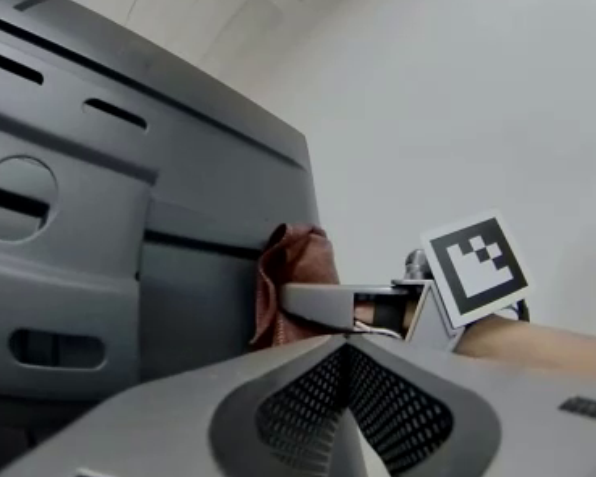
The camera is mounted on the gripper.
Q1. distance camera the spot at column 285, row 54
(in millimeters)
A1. 899 mm

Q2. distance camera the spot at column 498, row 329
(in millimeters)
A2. 127 mm

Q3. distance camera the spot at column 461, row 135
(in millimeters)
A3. 391 mm

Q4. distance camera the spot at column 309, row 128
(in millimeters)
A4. 709 mm

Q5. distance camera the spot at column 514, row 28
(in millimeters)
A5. 292 mm

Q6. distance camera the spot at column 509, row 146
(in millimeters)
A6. 324 mm

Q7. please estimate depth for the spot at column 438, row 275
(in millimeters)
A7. 138 mm

